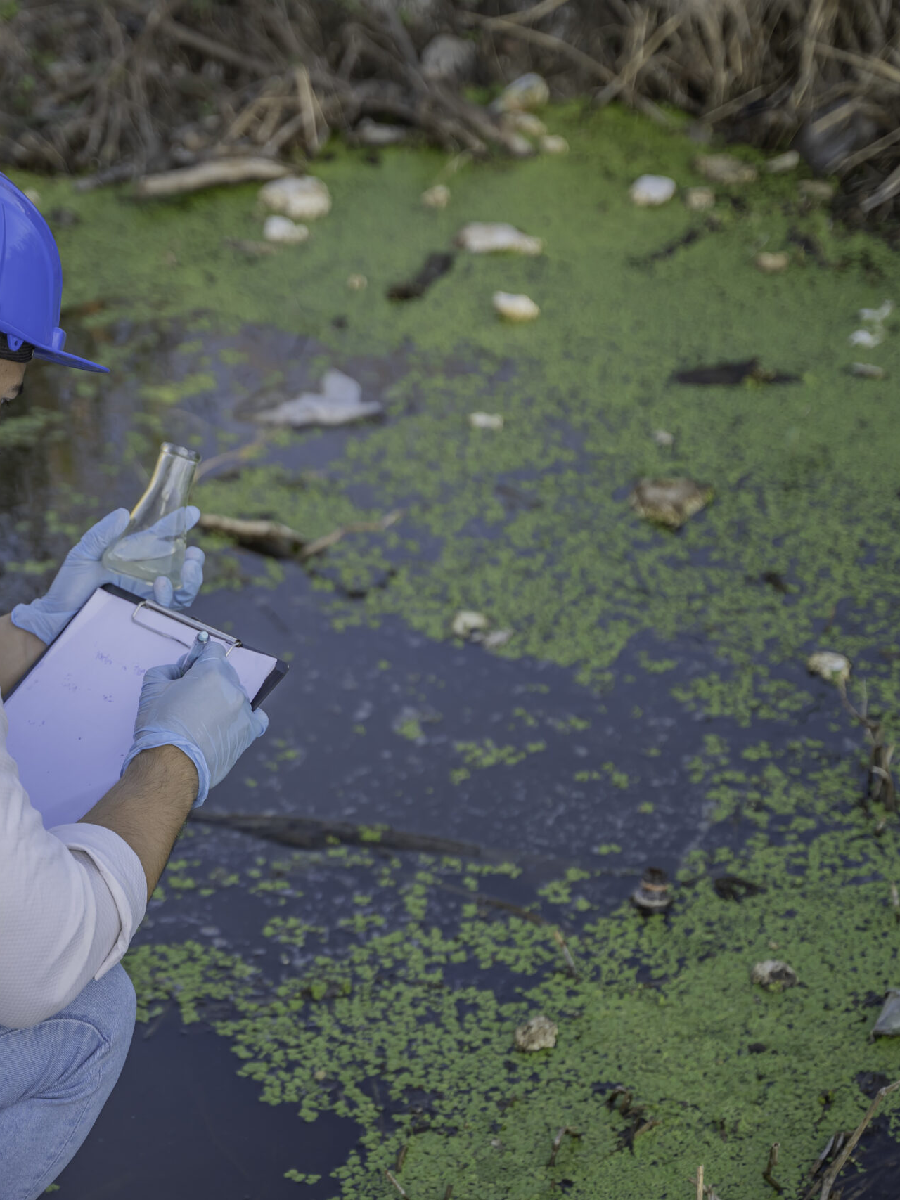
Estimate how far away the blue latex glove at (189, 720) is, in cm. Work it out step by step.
Endpoints: (224, 654), (126, 767)
True size ≈ 11.7 cm
Apparent size = √((224 - 126)² + (767 - 654)²) = 150 px
Focal length ≈ 3300 px
Distance = focal length · true size / apparent size = 3300 · 11.7 / 150 = 257.4 cm
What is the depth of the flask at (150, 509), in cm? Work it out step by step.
Endpoints: (183, 446), (139, 578)
True size ≈ 11.6 cm
Apparent size = √((183 - 139)² + (578 - 446)²) = 139 px
Distance = focal length · true size / apparent size = 3300 · 11.6 / 139 = 275.4 cm
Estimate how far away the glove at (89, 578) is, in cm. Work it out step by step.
Endpoints: (10, 612), (203, 563)
True size ≈ 16.7 cm
Apparent size = √((203 - 10)² + (612 - 563)²) = 199 px
Distance = focal length · true size / apparent size = 3300 · 16.7 / 199 = 276.9 cm
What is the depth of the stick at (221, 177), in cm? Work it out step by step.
Endpoints: (134, 189), (285, 166)
True size ≈ 31.4 cm
Apparent size = √((285 - 134)² + (189 - 166)²) = 153 px
Distance = focal length · true size / apparent size = 3300 · 31.4 / 153 = 677.3 cm
